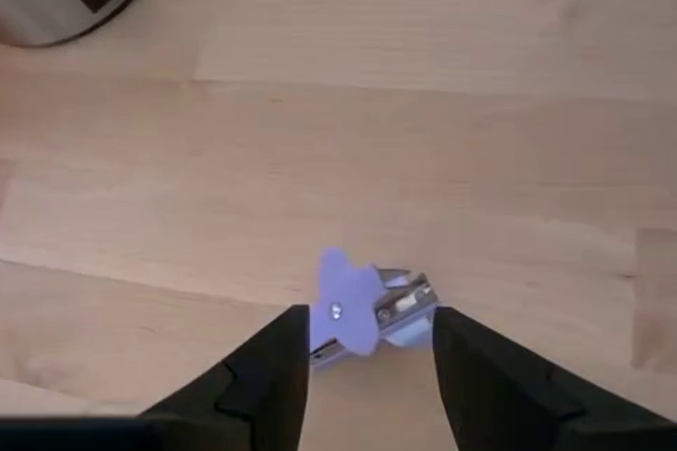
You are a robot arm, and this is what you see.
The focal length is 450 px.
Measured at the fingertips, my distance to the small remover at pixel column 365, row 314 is 38 mm.
